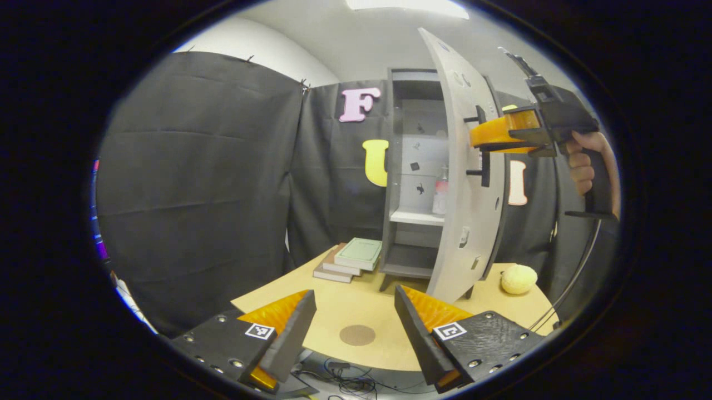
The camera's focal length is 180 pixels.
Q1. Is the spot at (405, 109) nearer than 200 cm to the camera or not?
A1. Yes

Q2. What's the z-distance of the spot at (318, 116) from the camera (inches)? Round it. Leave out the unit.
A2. 46

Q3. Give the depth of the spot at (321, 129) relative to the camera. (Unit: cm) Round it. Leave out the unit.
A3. 116

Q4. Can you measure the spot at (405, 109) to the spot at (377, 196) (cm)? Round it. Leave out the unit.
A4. 59

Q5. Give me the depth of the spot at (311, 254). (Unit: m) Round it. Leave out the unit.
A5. 1.16

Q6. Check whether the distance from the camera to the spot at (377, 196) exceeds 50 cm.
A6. Yes

